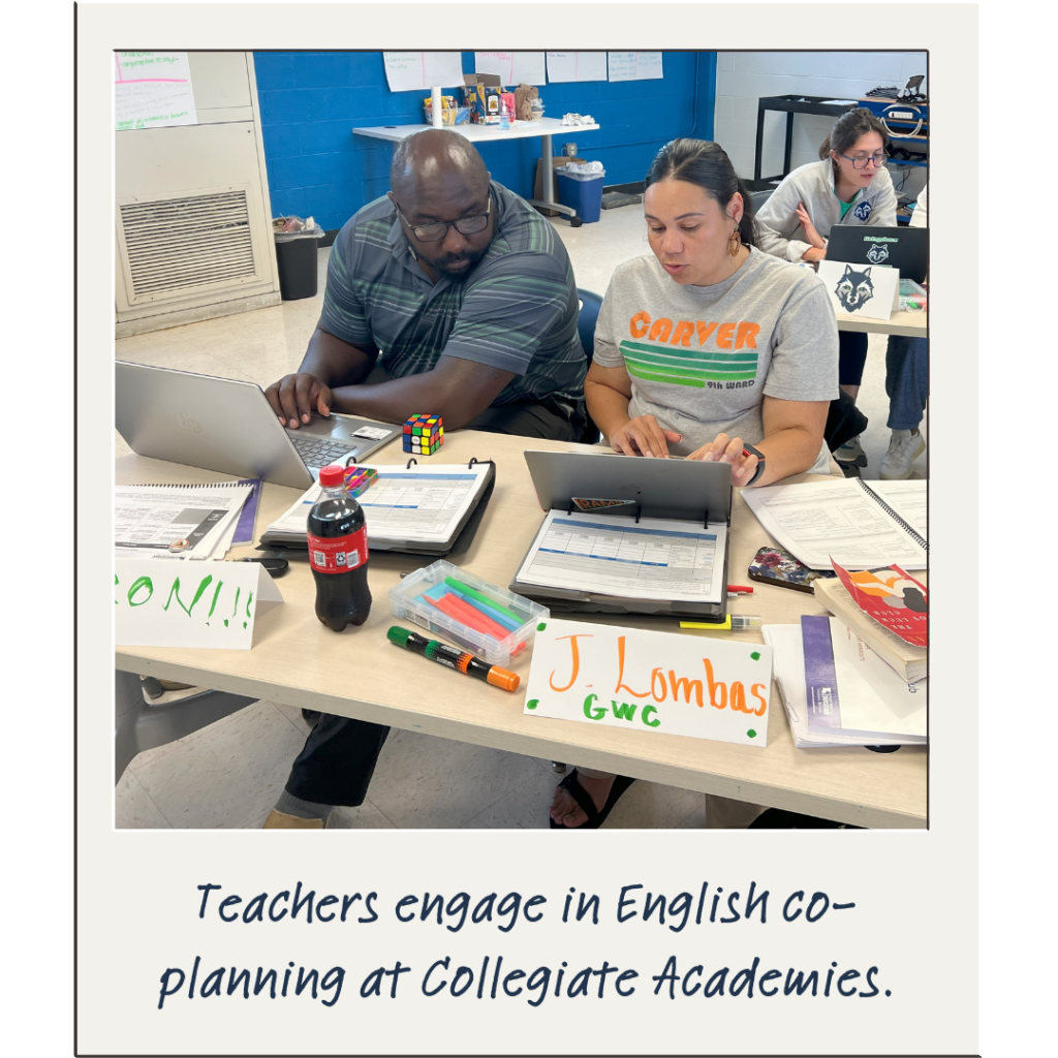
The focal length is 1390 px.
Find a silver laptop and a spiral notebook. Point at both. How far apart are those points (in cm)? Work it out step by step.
Silver laptop: at (232, 427), depth ~ 208.0 cm
Spiral notebook: at (847, 522), depth ~ 195.6 cm
Offset across the image ~ 90.5 cm
Depth offset = 208.0 - 195.6 = 12.4 cm
Distance = sqrt(offset across the image**2 + depth offset**2) = sqrt(90.5**2 + 12.4**2) = 91.3 cm
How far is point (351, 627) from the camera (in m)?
1.78
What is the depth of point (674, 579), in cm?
180.4
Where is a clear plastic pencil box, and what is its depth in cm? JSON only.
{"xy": [459, 628], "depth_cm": 173.0}
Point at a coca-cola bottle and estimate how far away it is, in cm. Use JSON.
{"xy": [338, 554], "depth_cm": 171.4}
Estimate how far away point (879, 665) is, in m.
1.65
